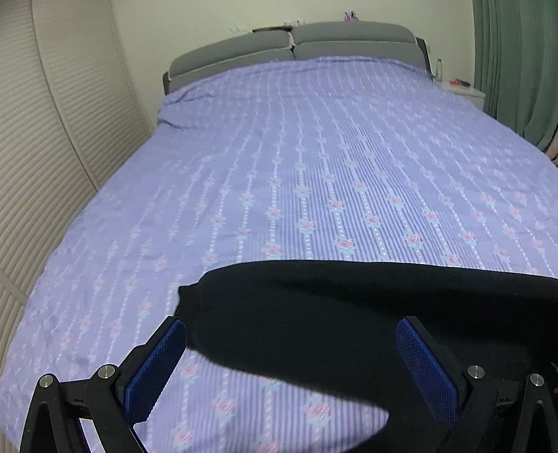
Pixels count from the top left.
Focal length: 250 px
> What's the distance between the surface at (490,184) and the surface at (373,168)?
A. 28.2 cm B. 58.6 cm
A. 28.2 cm
> For my depth test, please say which of the surface at (247,216) and the surface at (286,120) is the farther object.
A. the surface at (247,216) B. the surface at (286,120)
B. the surface at (286,120)
> How far away from the viewer does the surface at (122,111) sit?
A. 476.3 cm B. 284.8 cm C. 170.3 cm D. 101.9 cm
C. 170.3 cm
> What is the Euclidean distance between the surface at (187,449) and the surface at (276,228)?
A. 52.8 cm B. 79.8 cm C. 120.6 cm D. 34.9 cm
D. 34.9 cm
> Could you estimate how far the surface at (276,228) is from the camera?
A. 20.8 cm B. 41.5 cm
B. 41.5 cm
> Work out which of the surface at (373,168) and the surface at (187,449) is closer to the camera.
A. the surface at (187,449) B. the surface at (373,168)
A. the surface at (187,449)
> Judge whether the surface at (490,184) lies more than 90 cm away from the camera.
A. No B. Yes
A. No
> Can you estimate how far the surface at (247,216) is from the surface at (122,111)?
A. 107.9 cm B. 203.5 cm
B. 203.5 cm
